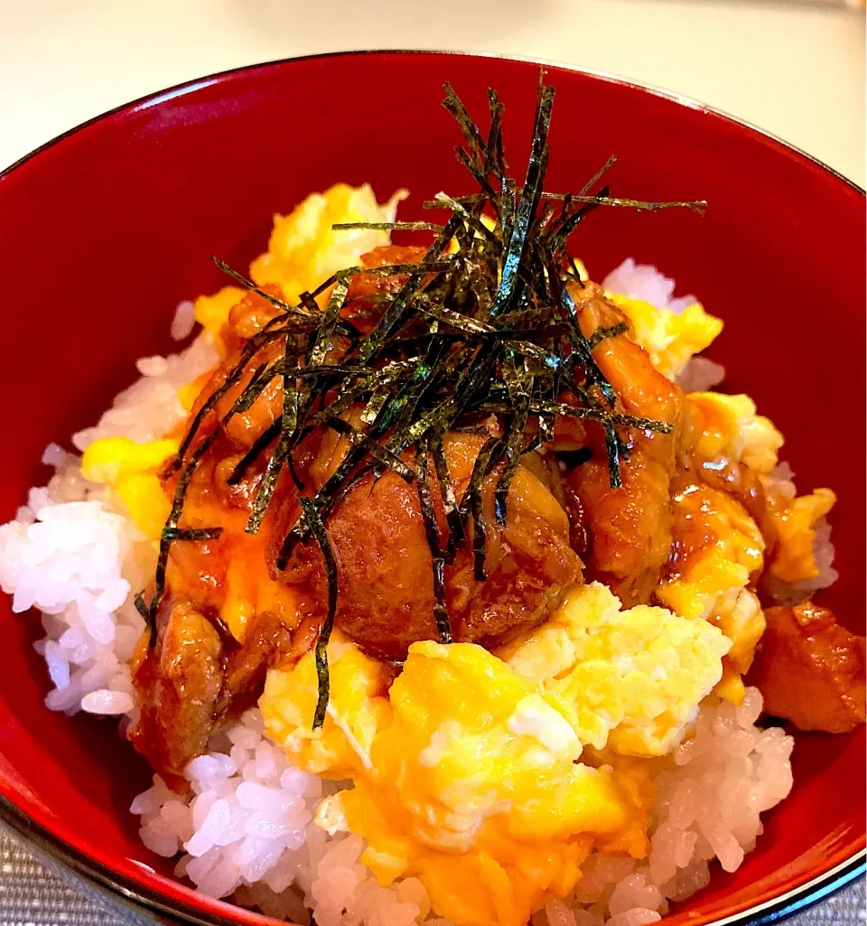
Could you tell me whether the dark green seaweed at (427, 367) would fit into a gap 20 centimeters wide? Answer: yes
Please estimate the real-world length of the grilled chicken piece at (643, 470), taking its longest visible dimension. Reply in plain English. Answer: Around 4.7 centimeters, longest side.
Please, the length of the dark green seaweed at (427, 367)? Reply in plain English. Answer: 9.7 centimeters end to end.
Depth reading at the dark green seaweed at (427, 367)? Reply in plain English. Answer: 18.0 centimeters, roughly.
